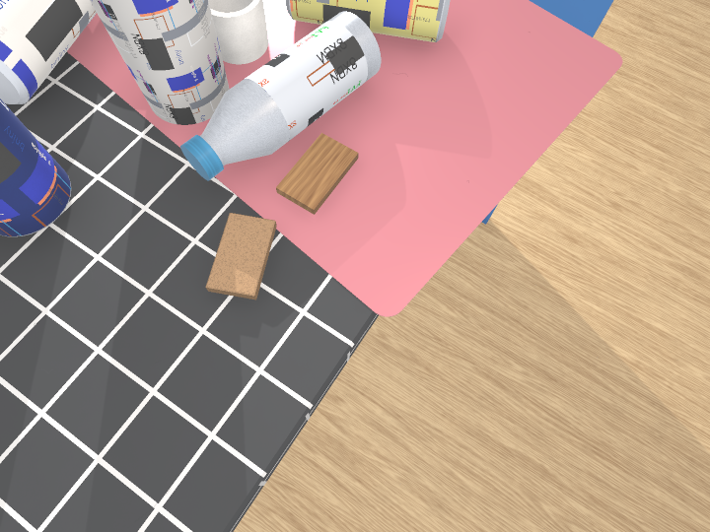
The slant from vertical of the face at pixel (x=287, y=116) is 28 deg.
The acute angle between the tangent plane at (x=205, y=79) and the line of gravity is 2 deg.
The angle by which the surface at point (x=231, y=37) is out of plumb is 1 deg.
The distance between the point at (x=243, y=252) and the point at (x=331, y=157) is 4.0in.
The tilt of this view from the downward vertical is 23 deg.
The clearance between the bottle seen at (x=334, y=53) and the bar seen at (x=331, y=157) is 0.4in.
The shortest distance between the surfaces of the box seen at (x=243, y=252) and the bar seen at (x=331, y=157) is 0.9in.
